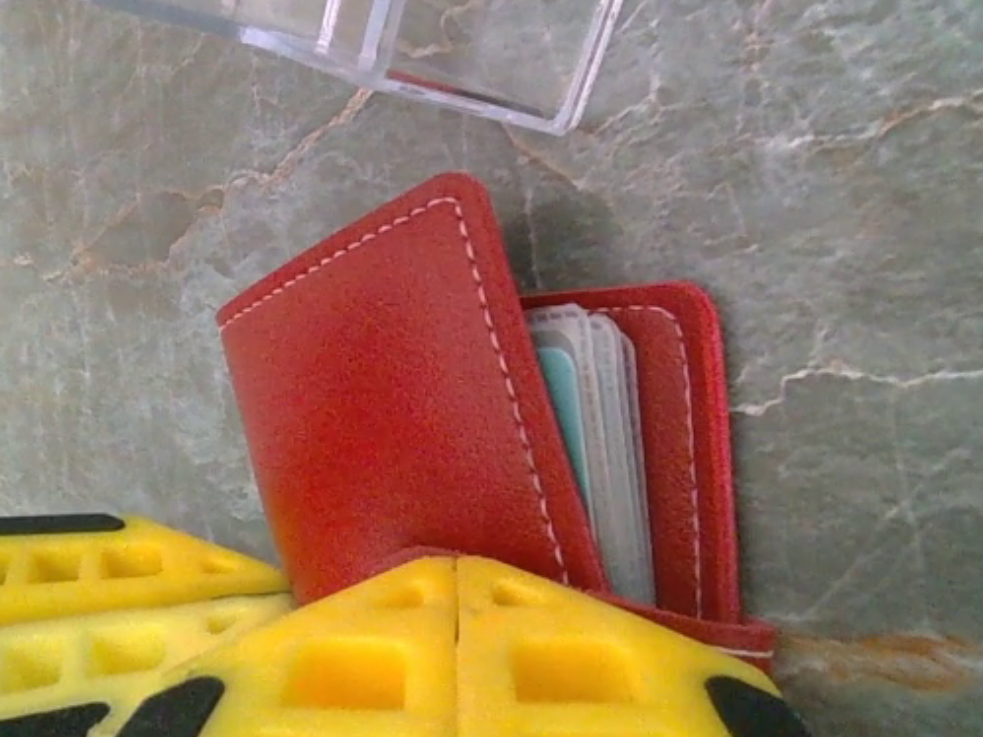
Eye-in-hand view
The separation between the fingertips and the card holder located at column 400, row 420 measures 23 mm.
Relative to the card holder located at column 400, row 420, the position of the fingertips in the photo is lower.
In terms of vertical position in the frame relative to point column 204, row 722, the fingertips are further up.
